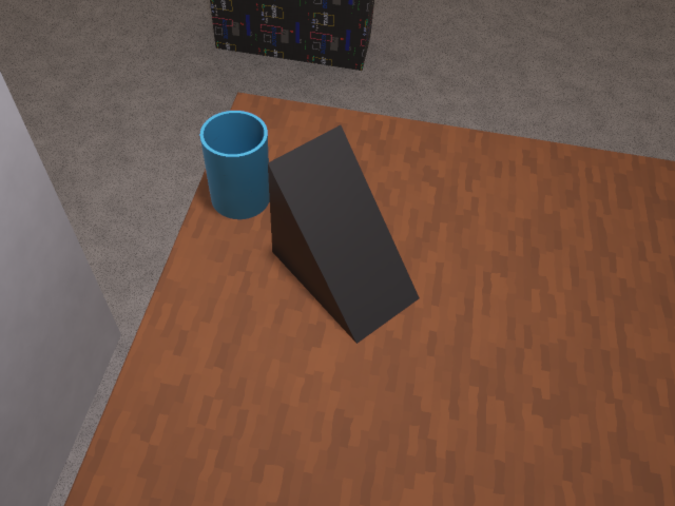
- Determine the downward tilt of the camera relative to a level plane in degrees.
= 53
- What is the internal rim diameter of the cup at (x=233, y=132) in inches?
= 2.3
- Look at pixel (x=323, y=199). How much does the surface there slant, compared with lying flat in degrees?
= 44
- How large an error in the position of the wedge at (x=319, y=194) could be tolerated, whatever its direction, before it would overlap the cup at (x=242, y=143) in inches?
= 1.9
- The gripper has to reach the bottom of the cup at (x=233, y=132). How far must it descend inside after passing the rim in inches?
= 3.5
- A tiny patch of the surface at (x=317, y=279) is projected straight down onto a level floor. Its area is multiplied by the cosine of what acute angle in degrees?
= 90
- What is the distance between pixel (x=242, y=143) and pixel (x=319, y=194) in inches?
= 5.6
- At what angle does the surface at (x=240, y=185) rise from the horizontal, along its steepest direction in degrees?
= 90
